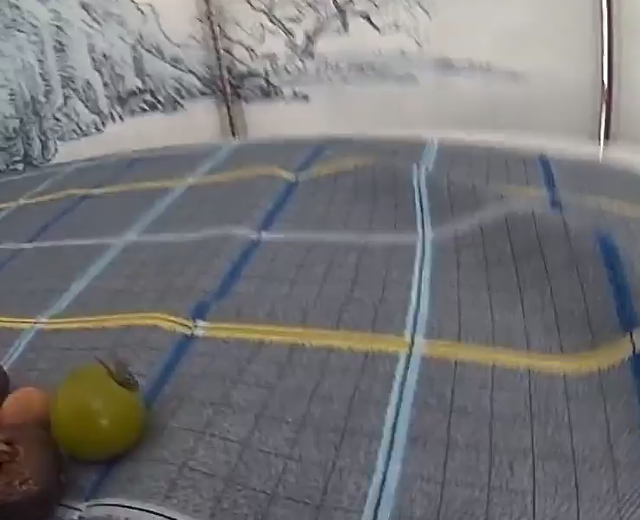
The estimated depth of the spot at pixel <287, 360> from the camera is 22.4 cm.
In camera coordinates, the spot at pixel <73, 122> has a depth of 71.1 cm.
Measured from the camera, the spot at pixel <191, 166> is 49.2 cm away.
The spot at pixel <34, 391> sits 19.5 cm from the camera.
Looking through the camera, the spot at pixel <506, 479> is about 15.8 cm away.
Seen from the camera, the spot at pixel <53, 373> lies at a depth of 23.5 cm.
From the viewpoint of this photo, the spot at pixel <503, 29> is 59.1 cm away.
